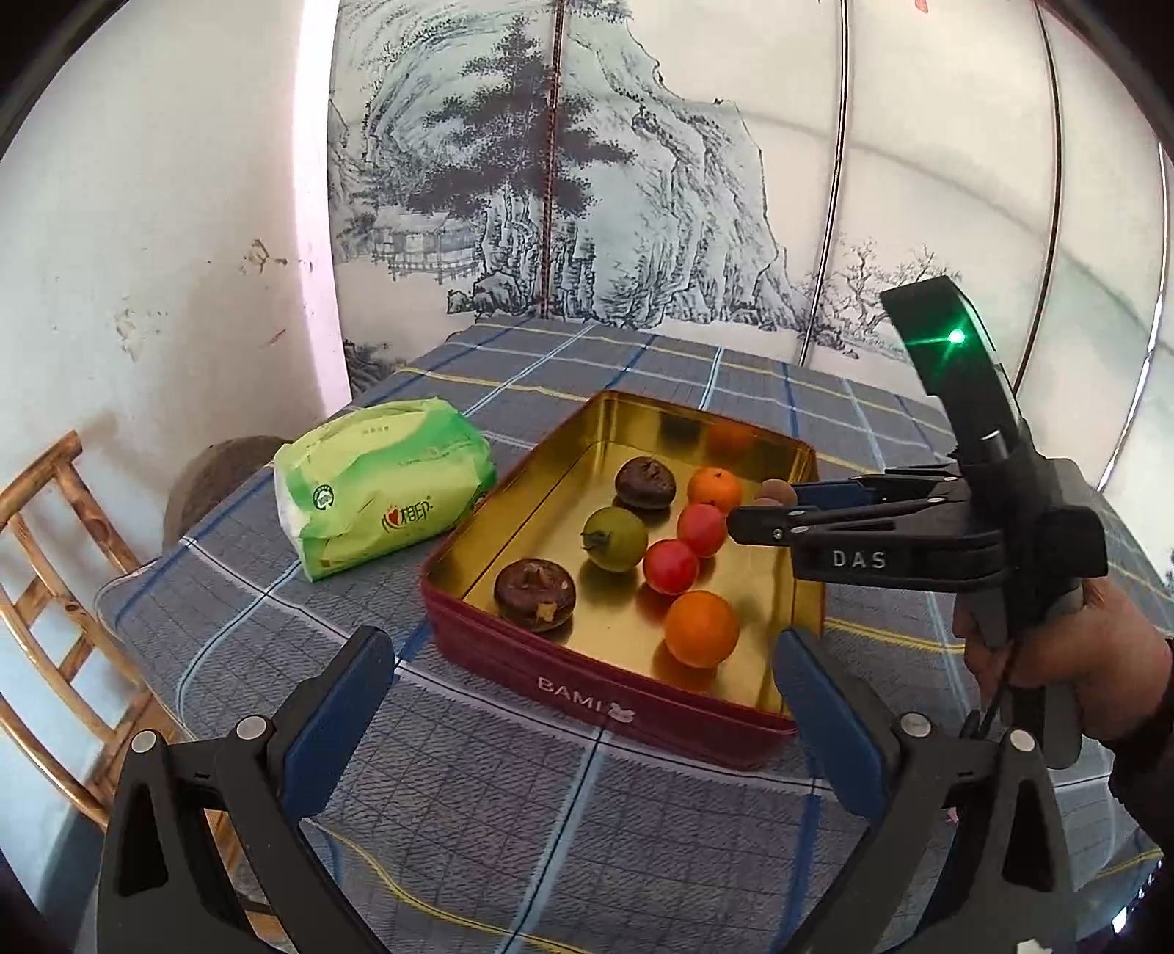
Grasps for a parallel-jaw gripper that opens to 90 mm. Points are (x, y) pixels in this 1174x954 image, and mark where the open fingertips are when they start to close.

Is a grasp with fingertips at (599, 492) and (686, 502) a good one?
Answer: Yes

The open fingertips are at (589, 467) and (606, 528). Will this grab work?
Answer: No

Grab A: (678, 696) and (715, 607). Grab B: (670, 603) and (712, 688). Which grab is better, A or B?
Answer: A

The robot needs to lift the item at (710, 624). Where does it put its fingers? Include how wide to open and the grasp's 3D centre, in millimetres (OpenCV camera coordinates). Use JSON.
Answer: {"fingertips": [[631, 643], [742, 624]], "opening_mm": 62, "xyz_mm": [54, 68, 218]}

